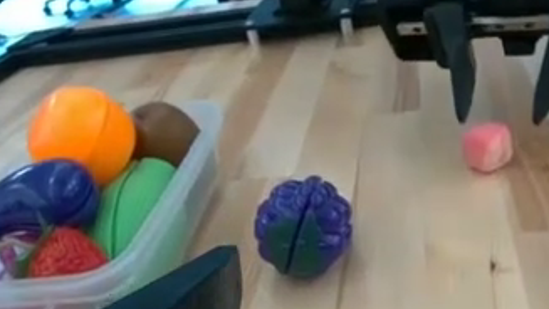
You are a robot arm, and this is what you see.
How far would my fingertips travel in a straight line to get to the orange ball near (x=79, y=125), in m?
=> 0.233 m.
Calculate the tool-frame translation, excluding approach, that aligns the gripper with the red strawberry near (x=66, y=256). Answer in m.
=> 0.138 m to the left, 0.060 m down.
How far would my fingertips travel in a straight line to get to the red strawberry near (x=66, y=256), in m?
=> 0.189 m.
